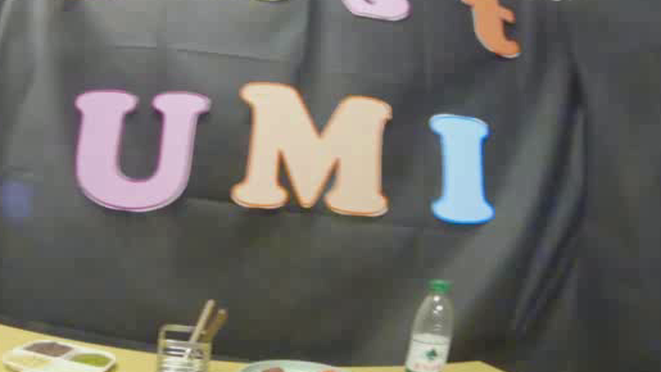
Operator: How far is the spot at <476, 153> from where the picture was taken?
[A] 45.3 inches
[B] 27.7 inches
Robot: A
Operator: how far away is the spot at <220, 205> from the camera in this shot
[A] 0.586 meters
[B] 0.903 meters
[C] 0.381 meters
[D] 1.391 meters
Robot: B
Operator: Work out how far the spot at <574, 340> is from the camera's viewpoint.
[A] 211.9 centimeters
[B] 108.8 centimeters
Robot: B
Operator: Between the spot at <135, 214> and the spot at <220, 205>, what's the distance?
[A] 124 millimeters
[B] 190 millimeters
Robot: B
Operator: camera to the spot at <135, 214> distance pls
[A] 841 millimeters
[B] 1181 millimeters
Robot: A
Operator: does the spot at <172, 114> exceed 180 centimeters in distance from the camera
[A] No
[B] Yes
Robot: A
